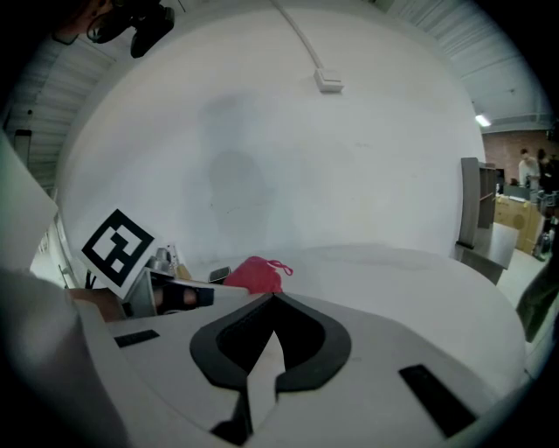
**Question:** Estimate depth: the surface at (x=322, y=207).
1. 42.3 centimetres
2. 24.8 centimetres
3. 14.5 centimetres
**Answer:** 1

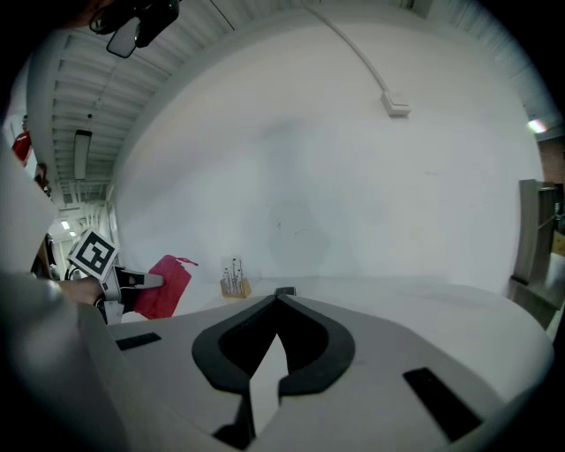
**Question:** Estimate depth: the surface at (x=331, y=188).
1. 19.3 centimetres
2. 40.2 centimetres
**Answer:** 2

